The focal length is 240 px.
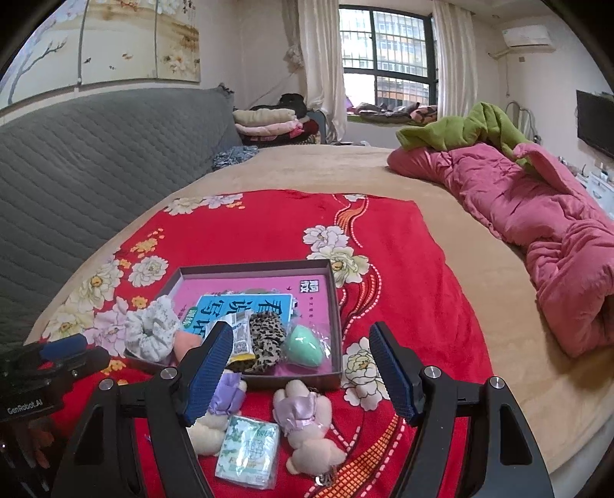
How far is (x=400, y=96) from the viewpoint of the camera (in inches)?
105.43

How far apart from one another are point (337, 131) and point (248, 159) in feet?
4.662

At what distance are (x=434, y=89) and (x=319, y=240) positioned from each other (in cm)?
367.9

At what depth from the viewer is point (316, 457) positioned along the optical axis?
162 mm

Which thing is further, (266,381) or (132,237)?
(132,237)

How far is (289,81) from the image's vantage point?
7.100 feet

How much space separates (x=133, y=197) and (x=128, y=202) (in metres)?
0.037

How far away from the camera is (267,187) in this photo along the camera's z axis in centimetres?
85.6

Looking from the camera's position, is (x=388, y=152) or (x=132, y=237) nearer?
(x=132, y=237)

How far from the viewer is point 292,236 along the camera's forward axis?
1.783 ft

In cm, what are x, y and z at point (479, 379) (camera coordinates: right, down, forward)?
(23.4, 15.5, 21.9)

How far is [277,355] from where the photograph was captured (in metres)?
0.248

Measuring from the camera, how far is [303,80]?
213.7 cm

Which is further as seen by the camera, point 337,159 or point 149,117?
point 337,159

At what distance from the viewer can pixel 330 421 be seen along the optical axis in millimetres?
194

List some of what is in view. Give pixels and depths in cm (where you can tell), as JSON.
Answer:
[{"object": "box", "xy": [333, 307]}, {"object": "blue book cover", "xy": [246, 303], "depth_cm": 37.7}]

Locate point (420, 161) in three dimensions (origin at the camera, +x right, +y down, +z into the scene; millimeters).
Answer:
(508, -435, 864)

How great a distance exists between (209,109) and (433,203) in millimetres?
1466
